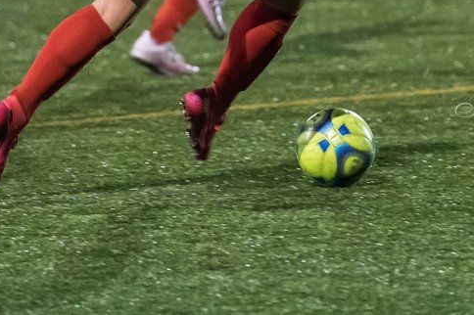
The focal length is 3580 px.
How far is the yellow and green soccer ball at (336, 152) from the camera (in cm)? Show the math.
Opposite edges: (296, 148), (375, 148)
Real size: about 24.1 cm
Apparent size = 375 - 296 = 79 px
Distance = focal length * real size / apparent size = 3580 * 24.1 / 79 = 1092.1 cm
